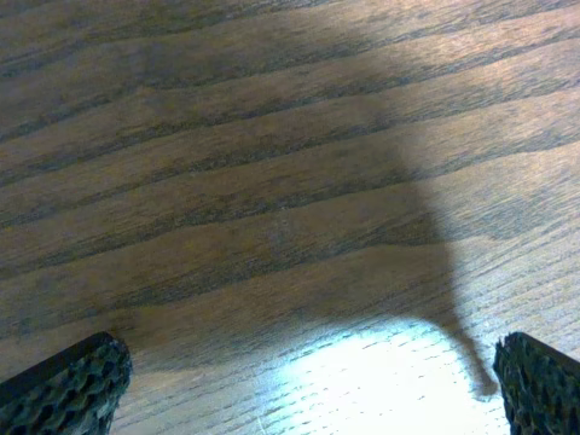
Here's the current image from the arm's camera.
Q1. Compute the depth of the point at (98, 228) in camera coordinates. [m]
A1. 0.095 meters, roughly.

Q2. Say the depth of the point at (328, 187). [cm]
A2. 10.0 centimeters.

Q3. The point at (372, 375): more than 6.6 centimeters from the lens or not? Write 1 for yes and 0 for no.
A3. 1

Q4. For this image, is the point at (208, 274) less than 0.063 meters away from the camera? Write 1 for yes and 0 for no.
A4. 0

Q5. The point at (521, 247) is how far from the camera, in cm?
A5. The camera is 10.8 centimeters from the point at (521, 247).

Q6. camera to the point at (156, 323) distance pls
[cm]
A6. 10.0 centimeters, roughly.

